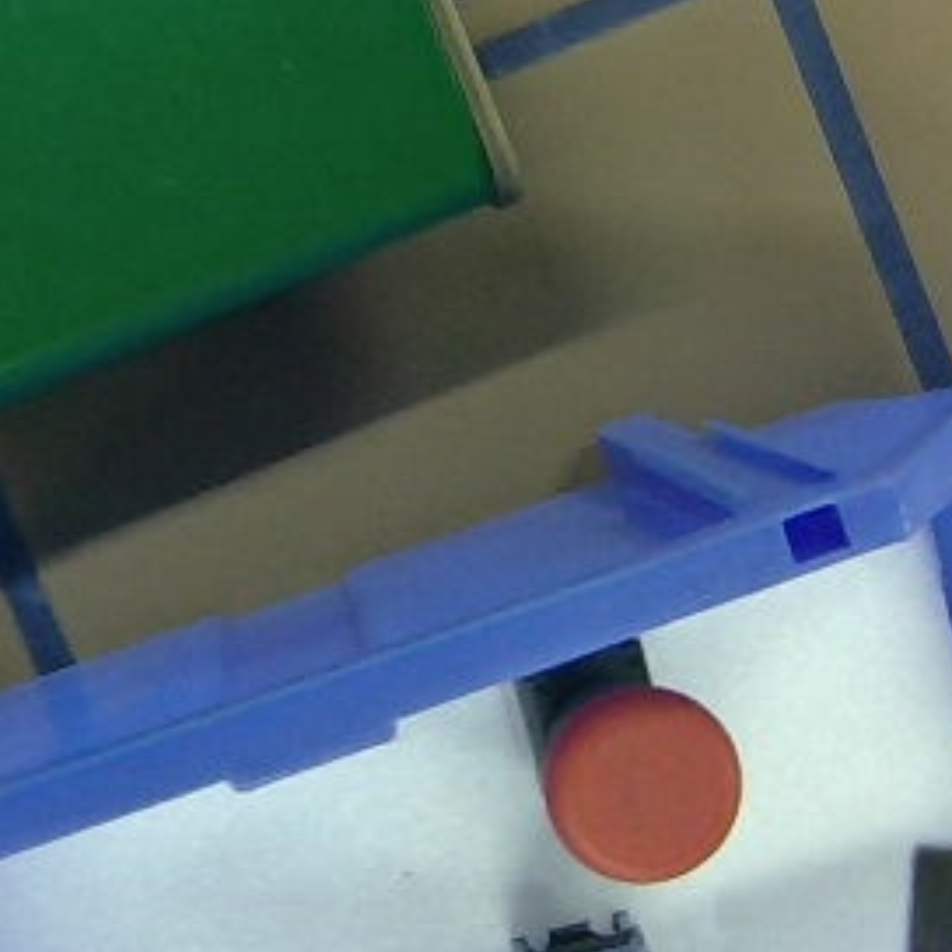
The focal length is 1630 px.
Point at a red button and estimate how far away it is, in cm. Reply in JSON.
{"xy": [638, 771], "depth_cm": 34.1}
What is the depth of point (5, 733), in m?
0.37
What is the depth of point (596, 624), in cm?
28.0
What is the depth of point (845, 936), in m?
0.40
